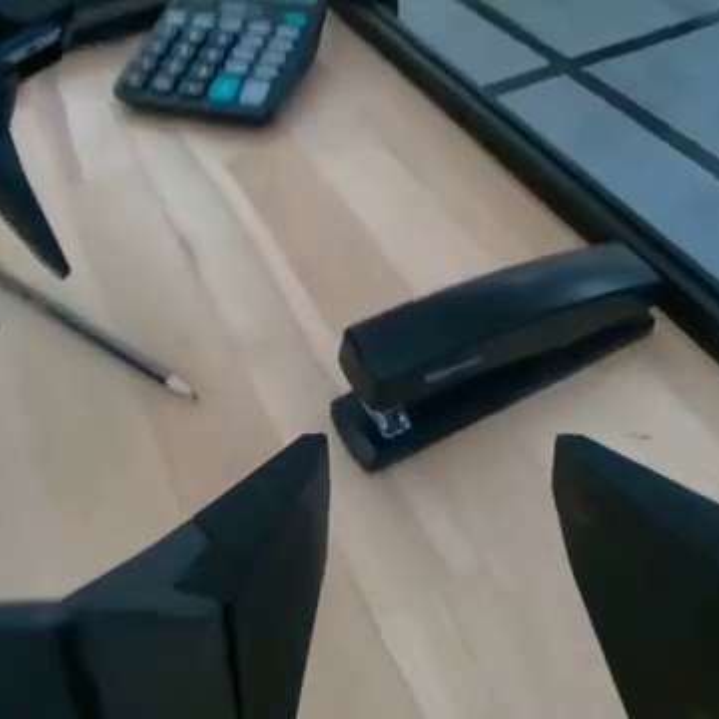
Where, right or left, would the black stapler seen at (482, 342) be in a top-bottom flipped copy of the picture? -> right
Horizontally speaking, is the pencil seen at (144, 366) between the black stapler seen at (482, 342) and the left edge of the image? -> yes
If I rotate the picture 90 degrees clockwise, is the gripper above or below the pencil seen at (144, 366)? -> below
